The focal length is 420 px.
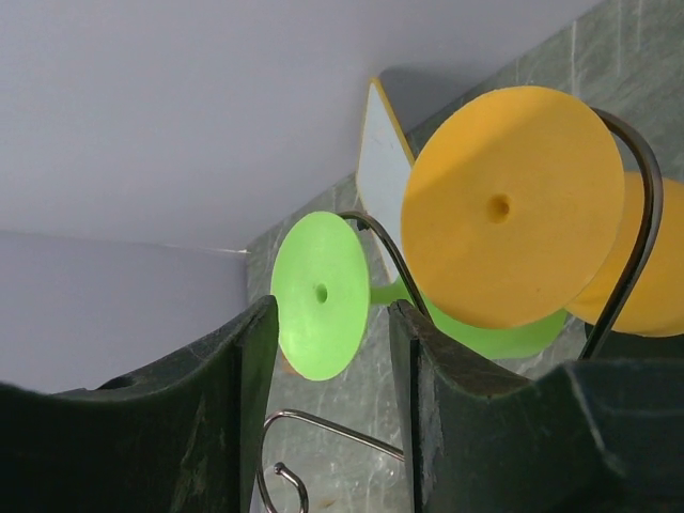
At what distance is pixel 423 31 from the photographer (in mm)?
452

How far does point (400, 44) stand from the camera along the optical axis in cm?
46.4

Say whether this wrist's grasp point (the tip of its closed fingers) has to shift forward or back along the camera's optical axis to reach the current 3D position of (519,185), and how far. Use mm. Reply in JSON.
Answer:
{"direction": "back", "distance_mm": 24}

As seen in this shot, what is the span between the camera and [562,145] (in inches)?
4.58

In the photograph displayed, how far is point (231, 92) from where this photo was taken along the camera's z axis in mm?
497

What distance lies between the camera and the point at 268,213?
2.761 feet

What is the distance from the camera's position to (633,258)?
0.360 feet

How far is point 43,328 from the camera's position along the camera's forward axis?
729mm

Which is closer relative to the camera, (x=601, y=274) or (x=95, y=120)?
(x=601, y=274)

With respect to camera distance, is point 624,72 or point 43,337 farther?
point 43,337

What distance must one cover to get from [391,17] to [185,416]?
454 millimetres

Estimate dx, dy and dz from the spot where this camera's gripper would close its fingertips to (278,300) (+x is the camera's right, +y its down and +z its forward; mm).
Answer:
(-33, 7, 62)

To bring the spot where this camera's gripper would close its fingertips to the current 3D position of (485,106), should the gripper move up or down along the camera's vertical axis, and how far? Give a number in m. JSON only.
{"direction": "up", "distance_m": 0.065}

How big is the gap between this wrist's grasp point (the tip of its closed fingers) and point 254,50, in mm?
386

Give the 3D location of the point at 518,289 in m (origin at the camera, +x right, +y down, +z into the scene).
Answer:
(0.049, 0.010, 0.122)

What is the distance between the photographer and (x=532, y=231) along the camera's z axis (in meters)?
0.121

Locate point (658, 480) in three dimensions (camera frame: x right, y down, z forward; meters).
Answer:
(0.021, 0.016, 0.029)

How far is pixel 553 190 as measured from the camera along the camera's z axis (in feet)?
0.385

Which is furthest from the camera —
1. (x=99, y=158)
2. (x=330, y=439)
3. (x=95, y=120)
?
(x=330, y=439)

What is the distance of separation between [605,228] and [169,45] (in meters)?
0.448

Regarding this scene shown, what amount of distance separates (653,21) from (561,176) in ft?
1.376

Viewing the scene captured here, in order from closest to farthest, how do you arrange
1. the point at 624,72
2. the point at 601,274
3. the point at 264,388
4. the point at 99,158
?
the point at 264,388
the point at 601,274
the point at 624,72
the point at 99,158

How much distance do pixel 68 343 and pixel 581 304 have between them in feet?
2.743

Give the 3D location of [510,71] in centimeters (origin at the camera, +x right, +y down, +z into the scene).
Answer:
(19.7, -22.4, 51.2)

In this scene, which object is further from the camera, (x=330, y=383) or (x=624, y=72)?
(x=330, y=383)

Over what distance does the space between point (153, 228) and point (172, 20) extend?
510 mm

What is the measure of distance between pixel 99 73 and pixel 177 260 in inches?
21.25
